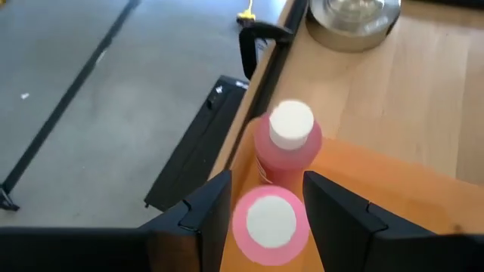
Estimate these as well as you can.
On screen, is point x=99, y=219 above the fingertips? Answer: No.
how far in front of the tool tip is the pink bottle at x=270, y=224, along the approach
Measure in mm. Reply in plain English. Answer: Roughly 12 mm.
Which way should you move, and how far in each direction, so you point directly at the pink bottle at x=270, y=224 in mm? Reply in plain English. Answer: Slide 4 mm to the right and 33 mm down.
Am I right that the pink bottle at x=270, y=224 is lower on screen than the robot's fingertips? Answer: Yes.
